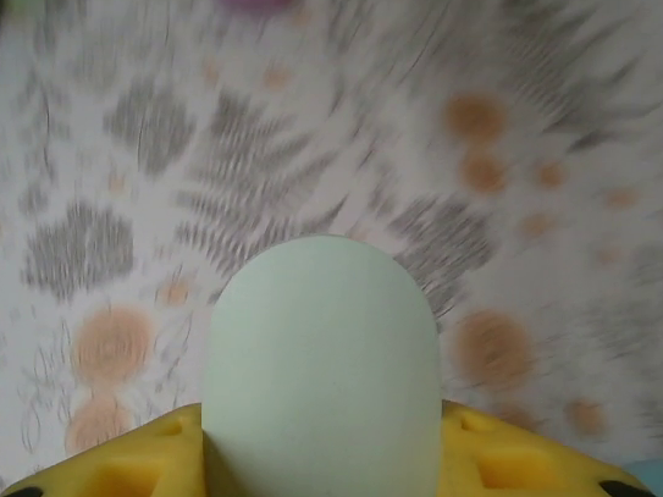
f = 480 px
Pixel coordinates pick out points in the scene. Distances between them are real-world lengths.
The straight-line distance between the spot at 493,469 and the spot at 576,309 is 21.6 centimetres.
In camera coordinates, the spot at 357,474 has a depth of 7.6 centimetres.
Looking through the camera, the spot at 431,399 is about 8.0 centimetres away.
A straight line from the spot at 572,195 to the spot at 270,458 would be 26.8 centimetres long.
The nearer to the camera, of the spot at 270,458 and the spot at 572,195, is the spot at 270,458.
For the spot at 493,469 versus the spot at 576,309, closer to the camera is the spot at 493,469.
